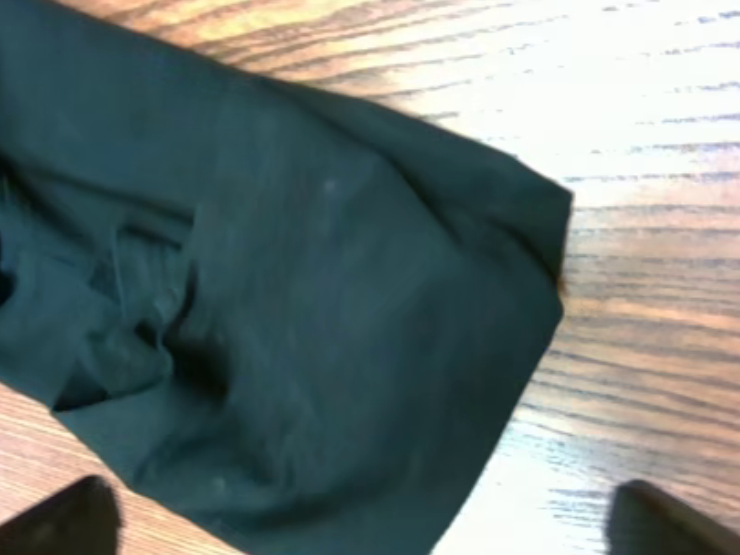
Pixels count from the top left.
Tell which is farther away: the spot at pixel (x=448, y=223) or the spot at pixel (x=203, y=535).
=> The spot at pixel (x=203, y=535) is the more distant one.
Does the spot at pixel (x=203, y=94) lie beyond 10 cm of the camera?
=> Yes
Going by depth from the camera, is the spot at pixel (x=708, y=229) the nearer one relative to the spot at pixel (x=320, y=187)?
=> Yes
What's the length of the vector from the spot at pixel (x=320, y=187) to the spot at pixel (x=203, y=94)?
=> Roughly 6.6 cm.
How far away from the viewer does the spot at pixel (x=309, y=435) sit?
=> Roughly 25.1 cm.
